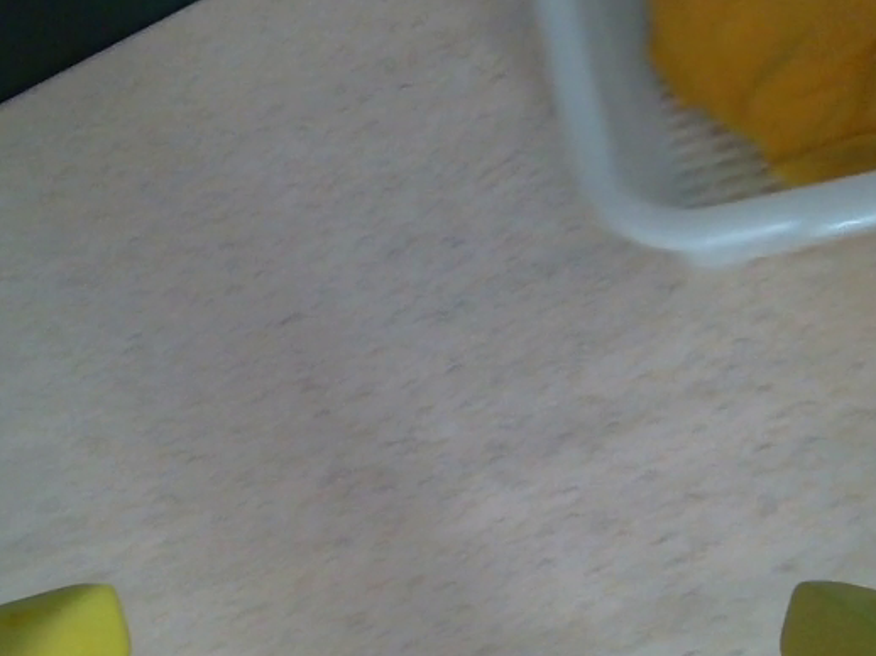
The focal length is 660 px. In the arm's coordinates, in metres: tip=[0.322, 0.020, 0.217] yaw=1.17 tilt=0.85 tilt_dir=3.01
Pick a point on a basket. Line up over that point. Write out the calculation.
Basket: at (673, 183)
Where the gripper would land: (595, 615)
Error right in the image: about 0.055 m
Error up in the image: about 0.196 m
Image right, in the arm's axes = (cos(yaw), sin(yaw)) = (cos(1.17), sin(1.17)) = (0.390, 0.921)
Image up, in the arm's axes = (-sin(yaw), cos(yaw)) = (-0.921, 0.390)
Move = error right * image right + error up * image up = 0.055 * (0.390, 0.921) + 0.196 * (-0.921, 0.390) = (-0.159, 0.127) m
Target = tip + move = (0.322, 0.020) + (-0.159, 0.127) = (0.163, 0.147) m
Length of the move = sqrt((-0.159)^2 + 0.127^2) = 0.203 m
Lined up before moving (within 0.02 m)? 0.203 >= 0.02, so no
